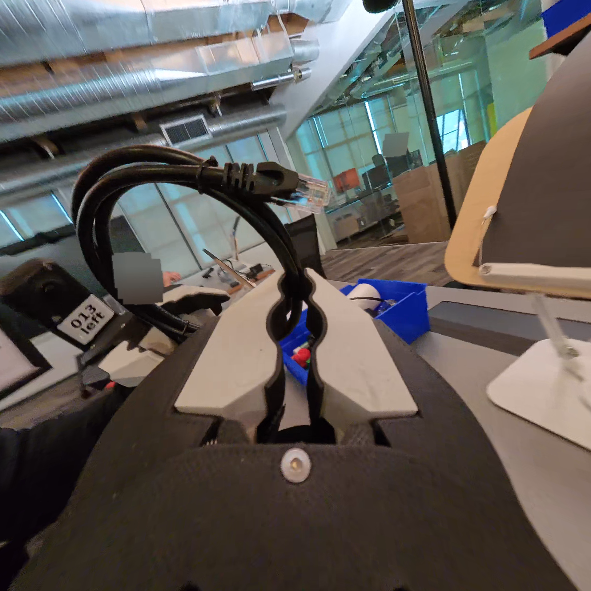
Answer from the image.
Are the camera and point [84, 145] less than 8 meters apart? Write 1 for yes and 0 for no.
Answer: 1
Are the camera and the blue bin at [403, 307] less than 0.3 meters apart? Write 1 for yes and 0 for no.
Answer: 0
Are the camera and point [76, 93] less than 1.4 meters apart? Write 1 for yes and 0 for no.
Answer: 0
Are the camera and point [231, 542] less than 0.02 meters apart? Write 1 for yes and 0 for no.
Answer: 0
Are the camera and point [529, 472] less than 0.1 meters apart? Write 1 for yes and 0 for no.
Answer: 0
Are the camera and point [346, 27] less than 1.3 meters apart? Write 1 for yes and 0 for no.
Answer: 0
